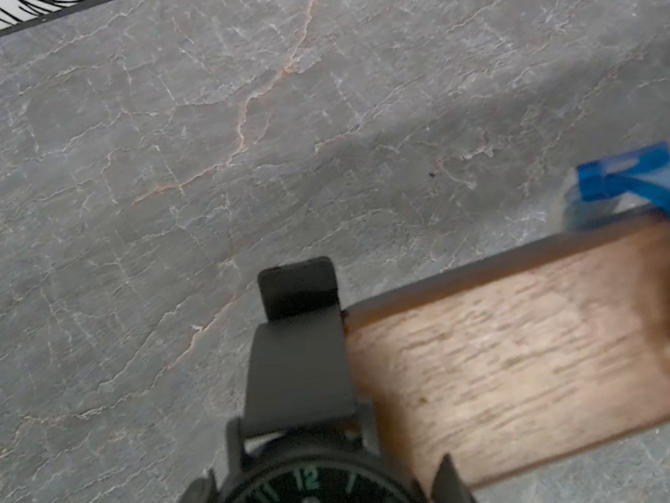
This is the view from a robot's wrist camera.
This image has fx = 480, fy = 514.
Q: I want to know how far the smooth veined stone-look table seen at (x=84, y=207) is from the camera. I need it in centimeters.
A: 31.0 cm
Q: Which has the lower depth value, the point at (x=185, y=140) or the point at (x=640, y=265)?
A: the point at (x=640, y=265)
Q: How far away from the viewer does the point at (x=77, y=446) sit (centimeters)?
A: 26.2 cm
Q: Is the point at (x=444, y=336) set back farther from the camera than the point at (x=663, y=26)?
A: no
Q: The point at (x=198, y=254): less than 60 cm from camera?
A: yes
